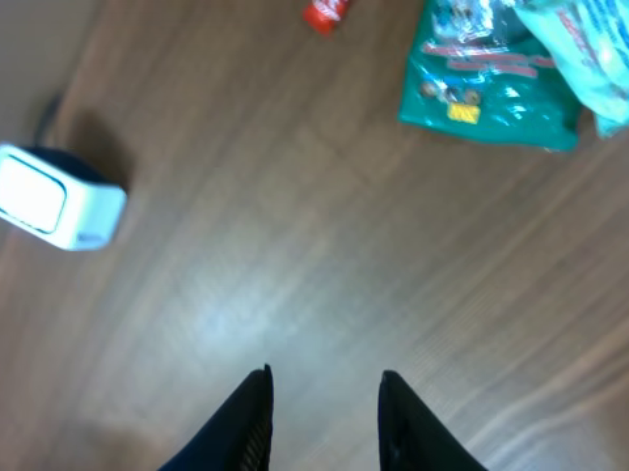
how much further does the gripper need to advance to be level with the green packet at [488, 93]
approximately 10.8 inches
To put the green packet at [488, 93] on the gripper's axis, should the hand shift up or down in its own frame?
up
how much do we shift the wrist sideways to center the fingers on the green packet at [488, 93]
4.9 inches to the right
